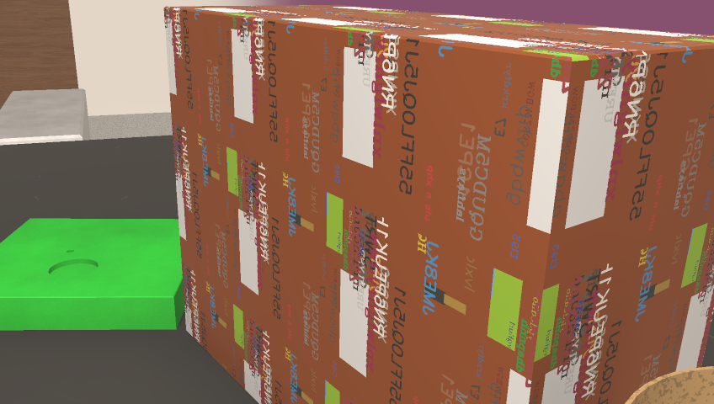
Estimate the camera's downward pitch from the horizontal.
about 19°

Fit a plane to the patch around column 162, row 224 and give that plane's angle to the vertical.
about 90°

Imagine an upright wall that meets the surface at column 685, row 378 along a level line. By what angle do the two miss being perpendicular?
about 88°

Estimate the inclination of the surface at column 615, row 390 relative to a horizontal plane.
about 90°

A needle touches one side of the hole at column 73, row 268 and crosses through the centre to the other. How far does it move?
about 1 inch

